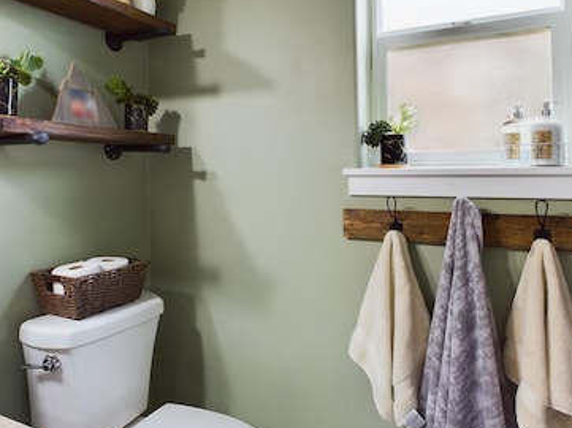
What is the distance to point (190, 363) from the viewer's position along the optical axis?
174 centimetres

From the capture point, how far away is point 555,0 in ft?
4.31

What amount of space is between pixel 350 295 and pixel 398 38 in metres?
0.83

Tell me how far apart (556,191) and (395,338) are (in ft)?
1.83

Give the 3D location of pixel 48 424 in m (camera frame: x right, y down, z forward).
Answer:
(-0.66, 0.57, 1.30)

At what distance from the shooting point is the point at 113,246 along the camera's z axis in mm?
1630

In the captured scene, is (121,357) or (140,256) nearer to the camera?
(121,357)

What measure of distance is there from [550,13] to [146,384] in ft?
5.37

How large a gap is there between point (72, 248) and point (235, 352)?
25.8 inches

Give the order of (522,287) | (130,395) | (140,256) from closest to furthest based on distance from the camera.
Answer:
(522,287) < (130,395) < (140,256)

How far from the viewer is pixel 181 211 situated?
1704 millimetres

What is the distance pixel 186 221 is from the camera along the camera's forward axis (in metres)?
1.70

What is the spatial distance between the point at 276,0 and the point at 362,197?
0.70 meters

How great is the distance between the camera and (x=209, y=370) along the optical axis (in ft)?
5.60

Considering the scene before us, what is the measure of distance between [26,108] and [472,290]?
1329 millimetres

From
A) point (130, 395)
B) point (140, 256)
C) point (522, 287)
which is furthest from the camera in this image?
point (140, 256)

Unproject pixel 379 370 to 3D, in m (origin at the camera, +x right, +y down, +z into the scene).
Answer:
(0.25, 0.42, 1.33)

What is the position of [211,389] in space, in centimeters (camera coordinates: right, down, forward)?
(-27, 62, 171)

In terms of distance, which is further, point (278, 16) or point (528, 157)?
point (278, 16)

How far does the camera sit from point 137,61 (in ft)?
5.58

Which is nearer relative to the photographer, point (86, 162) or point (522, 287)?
point (522, 287)

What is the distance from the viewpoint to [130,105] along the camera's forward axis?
1513 millimetres

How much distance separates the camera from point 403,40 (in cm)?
148
